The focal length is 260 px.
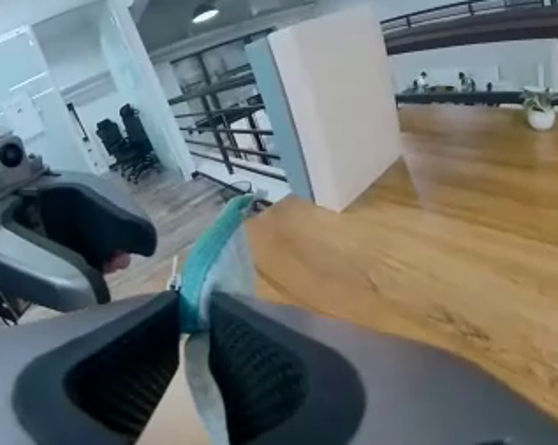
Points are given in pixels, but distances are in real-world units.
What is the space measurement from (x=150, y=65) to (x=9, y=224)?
2.853 meters

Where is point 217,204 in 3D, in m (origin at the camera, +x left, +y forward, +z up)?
(0.540, 2.330, 0.147)

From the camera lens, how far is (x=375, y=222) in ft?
1.472

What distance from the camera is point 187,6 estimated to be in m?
3.670

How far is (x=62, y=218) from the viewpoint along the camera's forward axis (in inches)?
5.61

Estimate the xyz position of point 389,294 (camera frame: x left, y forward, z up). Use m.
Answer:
(-0.138, 0.341, -0.091)

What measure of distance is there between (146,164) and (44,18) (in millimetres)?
2485

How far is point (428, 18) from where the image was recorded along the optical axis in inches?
169.89

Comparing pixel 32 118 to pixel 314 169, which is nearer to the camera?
pixel 314 169

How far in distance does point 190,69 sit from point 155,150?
257.6 centimetres

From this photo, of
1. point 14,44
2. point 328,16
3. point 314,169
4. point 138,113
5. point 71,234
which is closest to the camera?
point 71,234

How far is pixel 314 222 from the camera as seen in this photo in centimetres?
49.2

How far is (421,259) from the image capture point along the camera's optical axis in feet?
1.201

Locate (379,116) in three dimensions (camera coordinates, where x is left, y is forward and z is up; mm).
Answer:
(-199, 488, 191)

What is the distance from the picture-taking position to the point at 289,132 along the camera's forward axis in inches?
18.22

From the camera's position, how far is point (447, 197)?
43.9cm

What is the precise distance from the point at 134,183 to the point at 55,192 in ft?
12.521

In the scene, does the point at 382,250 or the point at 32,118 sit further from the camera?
the point at 32,118

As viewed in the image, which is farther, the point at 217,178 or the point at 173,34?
the point at 173,34

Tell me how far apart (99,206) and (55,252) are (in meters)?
0.045

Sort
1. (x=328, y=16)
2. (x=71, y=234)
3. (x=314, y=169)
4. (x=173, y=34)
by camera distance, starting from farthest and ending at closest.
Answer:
(x=173, y=34) → (x=314, y=169) → (x=328, y=16) → (x=71, y=234)

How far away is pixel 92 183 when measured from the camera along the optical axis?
14.8 centimetres

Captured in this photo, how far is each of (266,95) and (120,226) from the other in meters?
0.386
